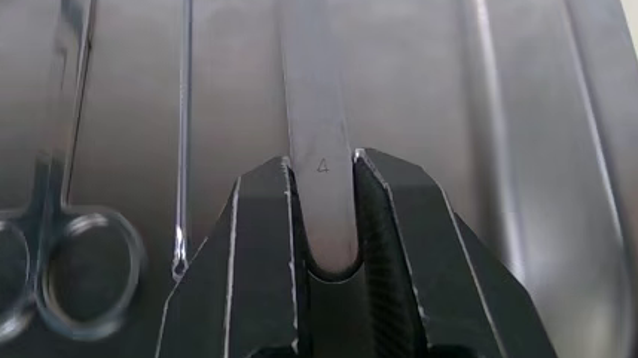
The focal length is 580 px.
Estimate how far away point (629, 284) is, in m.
0.094
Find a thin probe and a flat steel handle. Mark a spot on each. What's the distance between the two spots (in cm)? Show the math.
Thin probe: at (185, 52), depth ≈ 13.5 cm
Flat steel handle: at (304, 8), depth ≈ 12.0 cm
Gap in the image plane ≈ 2.7 cm
Depth gap = 13.5 - 12.0 = 1.5 cm
Distance = √(gap in the image plane² + depth gap²) = √(2.7² + 1.5²) = 3.1 cm
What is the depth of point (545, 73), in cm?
11.8
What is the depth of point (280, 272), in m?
0.066
